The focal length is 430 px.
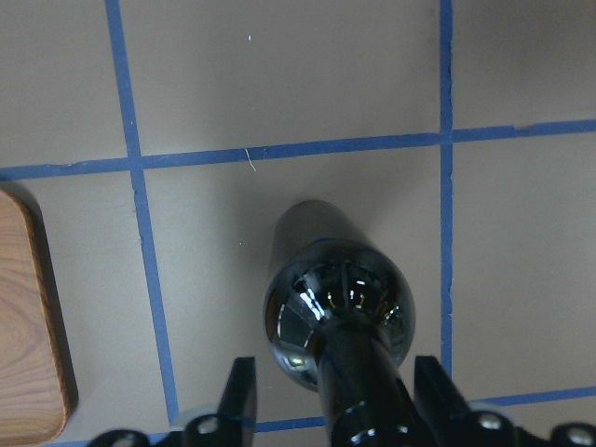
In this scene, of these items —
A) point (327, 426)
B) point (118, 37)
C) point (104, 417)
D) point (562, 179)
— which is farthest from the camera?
point (104, 417)

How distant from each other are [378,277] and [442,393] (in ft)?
0.214

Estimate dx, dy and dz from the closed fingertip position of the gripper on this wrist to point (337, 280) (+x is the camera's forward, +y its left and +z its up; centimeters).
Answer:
(2.2, -0.3, 3.4)

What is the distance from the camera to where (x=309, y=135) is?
33.2cm

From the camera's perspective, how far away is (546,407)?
39.3 centimetres

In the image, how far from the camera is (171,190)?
33.6cm

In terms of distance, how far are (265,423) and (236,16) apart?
1.100ft

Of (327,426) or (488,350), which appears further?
(488,350)

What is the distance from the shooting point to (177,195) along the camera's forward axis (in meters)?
0.337

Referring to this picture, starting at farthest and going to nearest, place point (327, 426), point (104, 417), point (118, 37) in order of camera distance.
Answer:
1. point (104, 417)
2. point (118, 37)
3. point (327, 426)

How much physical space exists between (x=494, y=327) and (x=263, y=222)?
0.221 meters

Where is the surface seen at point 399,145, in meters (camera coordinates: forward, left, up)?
(0.337, -0.077, 0.060)

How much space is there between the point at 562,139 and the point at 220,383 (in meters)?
0.347

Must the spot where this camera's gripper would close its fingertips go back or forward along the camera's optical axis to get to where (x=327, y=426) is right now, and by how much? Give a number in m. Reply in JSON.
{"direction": "back", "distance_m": 0.033}

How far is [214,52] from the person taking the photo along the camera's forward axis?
317 millimetres

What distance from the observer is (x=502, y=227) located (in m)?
0.356

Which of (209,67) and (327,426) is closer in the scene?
(327,426)

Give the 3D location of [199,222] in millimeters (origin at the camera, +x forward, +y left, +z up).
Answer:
(342, 81, 0)

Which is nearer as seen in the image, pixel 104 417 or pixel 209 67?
pixel 209 67

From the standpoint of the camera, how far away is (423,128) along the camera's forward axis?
1.101 feet

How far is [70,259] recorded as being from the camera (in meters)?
0.342

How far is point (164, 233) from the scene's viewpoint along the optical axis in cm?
34.2

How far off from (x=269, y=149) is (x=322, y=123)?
4.5 cm

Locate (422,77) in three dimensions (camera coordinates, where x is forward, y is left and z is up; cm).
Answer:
(32.8, -9.1, 11.0)

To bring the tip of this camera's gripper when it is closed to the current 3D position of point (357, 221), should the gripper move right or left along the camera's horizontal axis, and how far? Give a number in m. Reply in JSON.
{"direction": "right", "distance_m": 0.033}

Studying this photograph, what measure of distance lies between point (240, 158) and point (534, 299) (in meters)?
0.276

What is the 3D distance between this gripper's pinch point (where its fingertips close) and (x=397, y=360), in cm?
3.8
